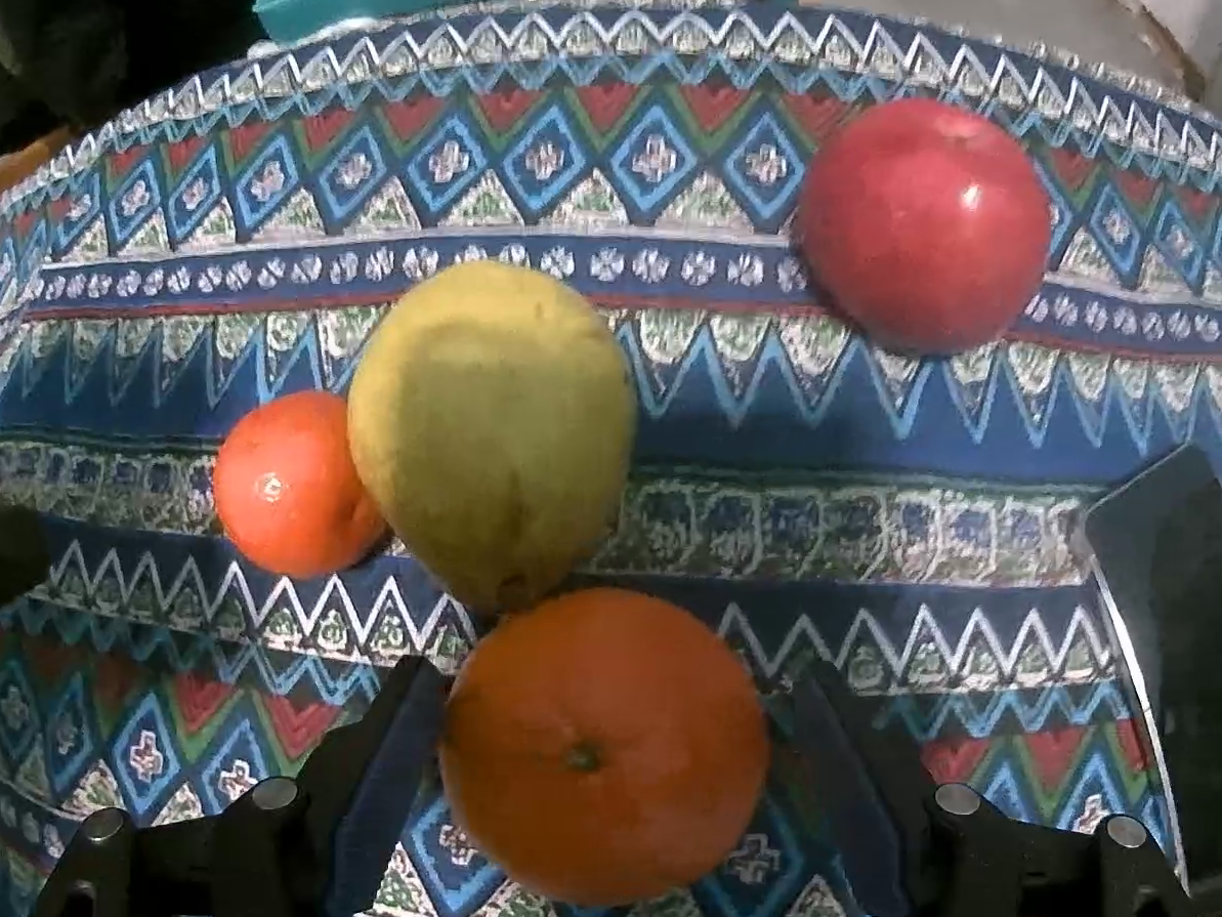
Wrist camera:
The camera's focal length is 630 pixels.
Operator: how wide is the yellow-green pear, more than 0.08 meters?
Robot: no
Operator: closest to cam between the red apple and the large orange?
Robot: the large orange
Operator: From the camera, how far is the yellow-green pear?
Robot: 0.114 meters
